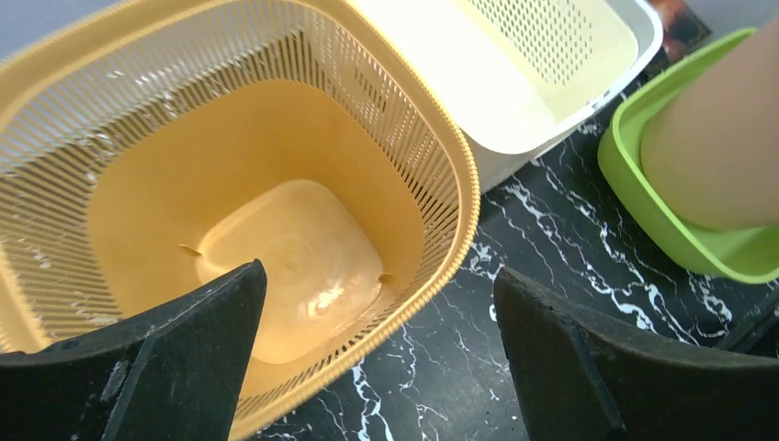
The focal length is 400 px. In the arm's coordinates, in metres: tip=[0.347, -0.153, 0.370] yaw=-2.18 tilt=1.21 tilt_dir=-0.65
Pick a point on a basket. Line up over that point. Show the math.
Basket: at (228, 133)
Where the gripper would land: (349, 334)
Error right in the image ≈ -0.127 m
Error up in the image ≈ 0.176 m
Image right, in the arm's axes = (cos(yaw), sin(yaw)) = (cos(-2.18), sin(-2.18)) = (-0.572, -0.820)
Image up, in the arm's axes = (-sin(yaw), cos(yaw)) = (0.820, -0.572)
Move = error right × image right + error up × image up = -0.127 × (-0.572, -0.820) + 0.176 × (0.820, -0.572) = (0.217, 0.003) m
Target = tip + move = (0.347, -0.153) + (0.217, 0.003) = (0.564, -0.150) m
Length of the move = √(0.217² + 0.003²) = 0.217 m
Lined up before moving (within 0.02 m)? 0.217 ≥ 0.02, so no
